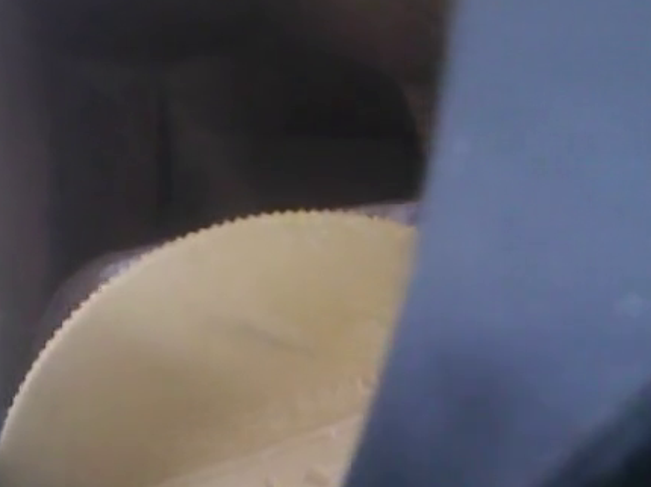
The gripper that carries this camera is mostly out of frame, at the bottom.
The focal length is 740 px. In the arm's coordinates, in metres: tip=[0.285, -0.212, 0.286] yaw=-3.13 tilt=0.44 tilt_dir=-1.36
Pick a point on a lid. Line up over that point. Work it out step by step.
Lid: pixel (202, 393)
Where the gripper would land: (315, 465)
Gap right in the picture ≈ -0.012 m
Gap up in the picture ≈ 0.013 m
Picture right, in the arm's axes = (cos(yaw), sin(yaw)) = (cos(-3.13), sin(-3.13)) = (-1.000, -0.012)
Picture up, in the arm's axes = (-sin(yaw), cos(yaw)) = (0.012, -1.000)
Move = gap right × picture right + gap up × picture up = -0.012 × (-1.000, -0.012) + 0.013 × (0.012, -1.000) = (0.012, -0.013) m
New position = tip + move = (0.285, -0.212) + (0.012, -0.013) = (0.297, -0.225) m
Distance to move = √(0.012² + (-0.013)²) = 0.018 m
Lined up to begin with (within 0.02 m)? 0.018 < 0.02, so yes
